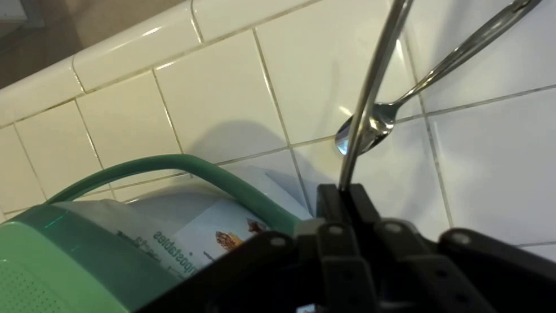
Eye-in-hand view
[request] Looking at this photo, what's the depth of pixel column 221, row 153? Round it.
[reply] Pixel column 221, row 153 appears at a camera distance of 0.39 meters.
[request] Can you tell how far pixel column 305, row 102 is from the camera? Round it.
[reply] Pixel column 305, row 102 has a depth from the camera of 0.34 meters.
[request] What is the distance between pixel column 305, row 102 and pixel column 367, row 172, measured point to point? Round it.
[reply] The direct distance between pixel column 305, row 102 and pixel column 367, row 172 works out to 0.08 meters.
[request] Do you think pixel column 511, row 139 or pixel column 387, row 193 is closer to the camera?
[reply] Weighing pixel column 511, row 139 against pixel column 387, row 193 for camera distance, the nearer is pixel column 511, row 139.
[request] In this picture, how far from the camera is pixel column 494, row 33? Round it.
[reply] Relative to the camera, pixel column 494, row 33 sits at a depth of 0.28 meters.
